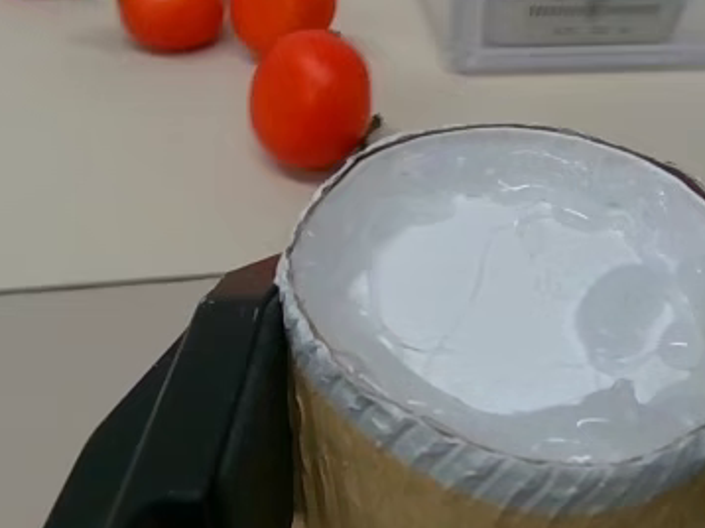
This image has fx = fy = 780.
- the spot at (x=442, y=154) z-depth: 9.3 centimetres
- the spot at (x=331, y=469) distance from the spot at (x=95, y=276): 16.5 centimetres
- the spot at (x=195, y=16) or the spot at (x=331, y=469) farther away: the spot at (x=195, y=16)
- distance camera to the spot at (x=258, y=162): 27.0 centimetres
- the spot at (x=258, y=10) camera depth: 30.2 centimetres
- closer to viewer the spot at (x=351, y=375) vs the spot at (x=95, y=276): the spot at (x=351, y=375)
